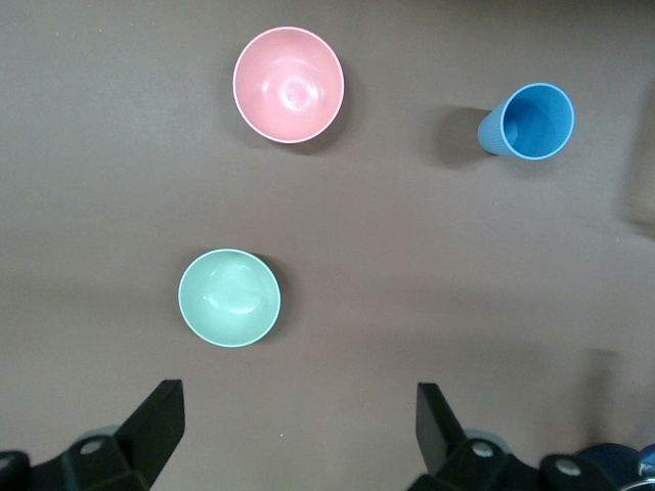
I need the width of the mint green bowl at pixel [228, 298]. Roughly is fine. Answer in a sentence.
I'd put it at 136 mm.
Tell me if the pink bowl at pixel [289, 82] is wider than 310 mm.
no
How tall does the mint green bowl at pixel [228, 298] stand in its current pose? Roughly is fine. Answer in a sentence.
Its top is 40 mm up.
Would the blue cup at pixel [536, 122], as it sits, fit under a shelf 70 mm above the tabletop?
no
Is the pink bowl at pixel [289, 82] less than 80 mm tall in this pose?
yes
